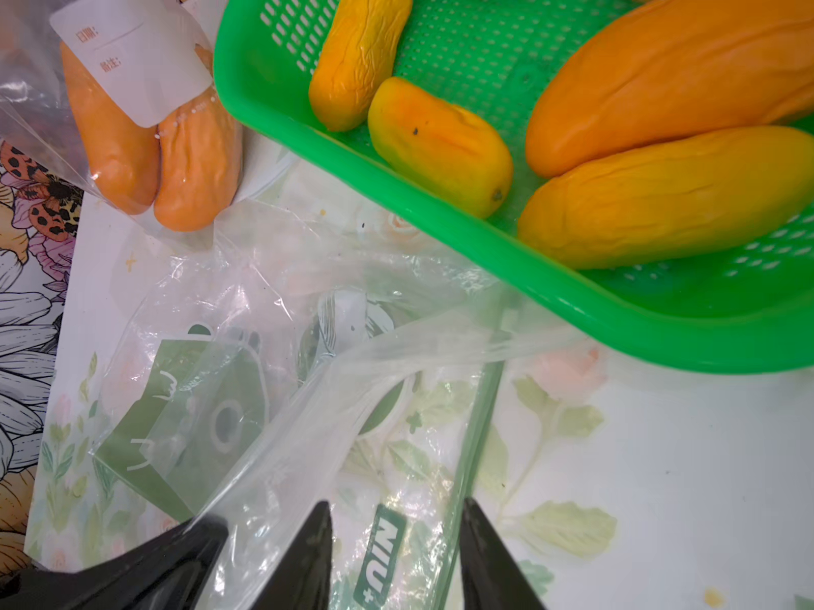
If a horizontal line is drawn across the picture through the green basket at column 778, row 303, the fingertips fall below it.
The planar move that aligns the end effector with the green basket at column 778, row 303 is 12.7 centimeters to the right and 4.1 centimeters up.
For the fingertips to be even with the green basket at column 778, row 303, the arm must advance 4.3 centimeters.
